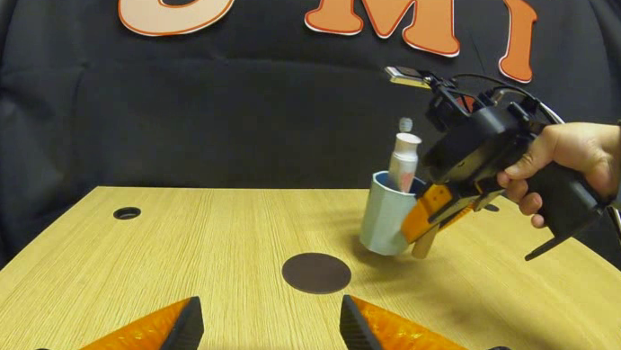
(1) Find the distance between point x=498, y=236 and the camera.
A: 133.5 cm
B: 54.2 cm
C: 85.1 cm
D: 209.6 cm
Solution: B: 54.2 cm
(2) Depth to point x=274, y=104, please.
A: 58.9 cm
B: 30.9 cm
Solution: A: 58.9 cm
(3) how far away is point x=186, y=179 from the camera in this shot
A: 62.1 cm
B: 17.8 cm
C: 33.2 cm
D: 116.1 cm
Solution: A: 62.1 cm
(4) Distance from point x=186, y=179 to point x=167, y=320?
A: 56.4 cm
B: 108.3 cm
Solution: A: 56.4 cm
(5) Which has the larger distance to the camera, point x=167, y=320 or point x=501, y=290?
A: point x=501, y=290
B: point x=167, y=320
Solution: A: point x=501, y=290
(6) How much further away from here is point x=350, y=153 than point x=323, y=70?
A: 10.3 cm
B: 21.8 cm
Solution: A: 10.3 cm
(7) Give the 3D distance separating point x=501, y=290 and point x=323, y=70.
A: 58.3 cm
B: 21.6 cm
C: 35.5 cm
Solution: A: 58.3 cm
